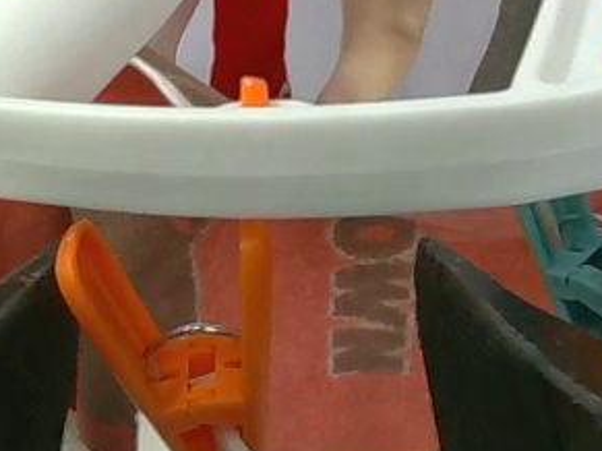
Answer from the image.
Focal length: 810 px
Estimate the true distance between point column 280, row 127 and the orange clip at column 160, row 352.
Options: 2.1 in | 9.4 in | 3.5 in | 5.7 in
2.1 in
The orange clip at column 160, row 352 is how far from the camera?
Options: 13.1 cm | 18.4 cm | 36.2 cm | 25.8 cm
13.1 cm
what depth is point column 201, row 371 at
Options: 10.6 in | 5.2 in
5.2 in
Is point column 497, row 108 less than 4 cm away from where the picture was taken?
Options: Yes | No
No
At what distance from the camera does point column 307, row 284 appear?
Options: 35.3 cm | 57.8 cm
35.3 cm
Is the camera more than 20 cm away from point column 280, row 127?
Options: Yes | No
No
